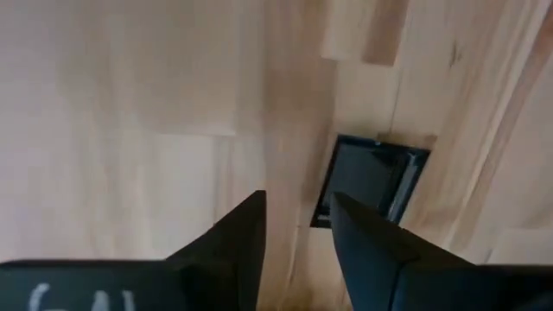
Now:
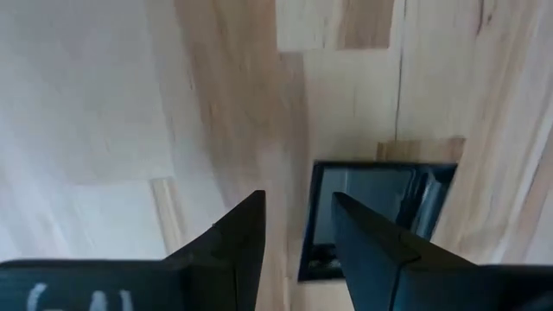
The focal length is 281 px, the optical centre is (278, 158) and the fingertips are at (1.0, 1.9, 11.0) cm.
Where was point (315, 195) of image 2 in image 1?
[331, 162]
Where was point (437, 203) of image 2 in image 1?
[413, 180]
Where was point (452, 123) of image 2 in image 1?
[429, 124]
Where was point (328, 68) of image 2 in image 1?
[353, 74]
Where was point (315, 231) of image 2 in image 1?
[326, 192]
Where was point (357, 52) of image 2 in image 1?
[373, 66]
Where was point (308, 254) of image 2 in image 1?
[318, 210]
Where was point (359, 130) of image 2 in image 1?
[367, 119]
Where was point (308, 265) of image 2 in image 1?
[318, 218]
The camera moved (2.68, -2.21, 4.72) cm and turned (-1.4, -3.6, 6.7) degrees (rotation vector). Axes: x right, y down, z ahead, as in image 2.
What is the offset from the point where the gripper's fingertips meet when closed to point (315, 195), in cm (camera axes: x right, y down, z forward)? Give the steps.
In image 1: (331, 162)
Lens distortion: small
With the camera's turn undone = (331, 162) rotated by (1.4, 3.6, -6.7) degrees = (349, 148)
Disparity in y = 148 - 195 = -47 px
Pixels from centre = 148 - 158 = -10 px
Depth = (focal length * move down - pixels from centre * move ahead) / disparity = (281 * (-2.21) - (-10) * 4.72) / (-47) = (-621.01 - (-47.2)) / (-47) = -573.81 / (-47) = 12.2 cm
Right of the camera = (x - centre x) * depth / focal length = (315 - 278) * 12.2 / 281 = 1.6 cm
Down from the camera = (y - centre y) * depth / focal length = (195 - 158) * 12.2 / 281 = 1.6 cm
From the fingertips = (right, down, depth) - fingertips = (1.6, 1.6, 12.2) - (1.0, 1.9, 11.0) = (0.6, -0.3, 1.2) cm
Is that point where the fingertips would close? maybe
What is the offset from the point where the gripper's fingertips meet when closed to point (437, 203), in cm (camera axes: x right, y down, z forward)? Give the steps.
In image 1: (413, 180)
Lens distortion: small
With the camera's turn undone = (413, 180) rotated by (1.4, 3.6, -6.7) degrees = (437, 156)
Disparity in y = 156 - 203 = -47 px
Pixels from centre = 156 - 158 = -2 px
Depth = (focal length * move down - pixels from centre * move ahead) / disparity = (281 * (-2.21) - (-2) * 4.72) / (-47) = (-621.01 - (-9.44)) / (-47) = -611.57 / (-47) = 13.0 cm
Right of the camera = (x - centre x) * depth / focal length = (437 - 278) * 13.0 / 281 = 7.4 cm
Down from the camera = (y - centre y) * depth / focal length = (203 - 158) * 13.0 / 281 = 2.1 cm
From the fingertips = (right, down, depth) - fingertips = (7.4, 2.1, 13.0) - (1.0, 1.9, 11.0) = (6.4, 0.2, 2.0) cm
Is that point where the fingertips would close? no
